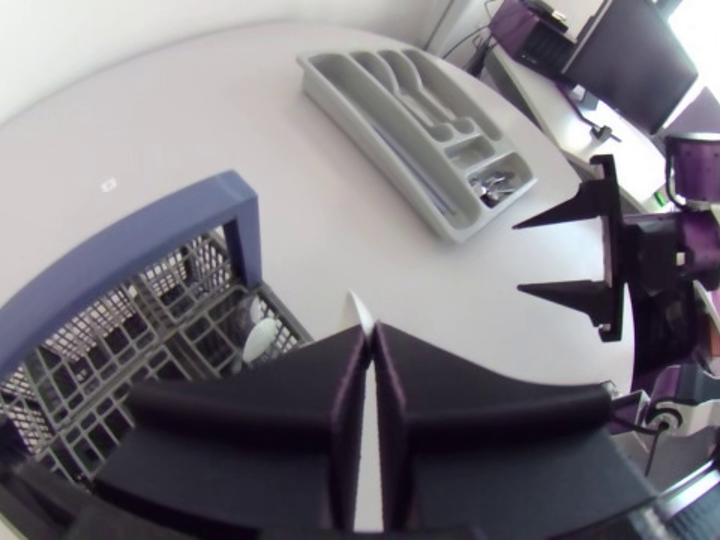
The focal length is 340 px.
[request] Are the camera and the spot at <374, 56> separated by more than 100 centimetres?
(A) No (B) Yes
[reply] A
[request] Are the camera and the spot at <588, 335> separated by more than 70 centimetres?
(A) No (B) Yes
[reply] A
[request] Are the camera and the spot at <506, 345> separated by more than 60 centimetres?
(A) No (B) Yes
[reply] A
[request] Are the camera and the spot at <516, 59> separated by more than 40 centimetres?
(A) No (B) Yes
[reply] B
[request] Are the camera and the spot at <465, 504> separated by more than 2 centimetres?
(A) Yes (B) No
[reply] A
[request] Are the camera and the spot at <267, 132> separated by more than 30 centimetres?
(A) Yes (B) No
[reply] A
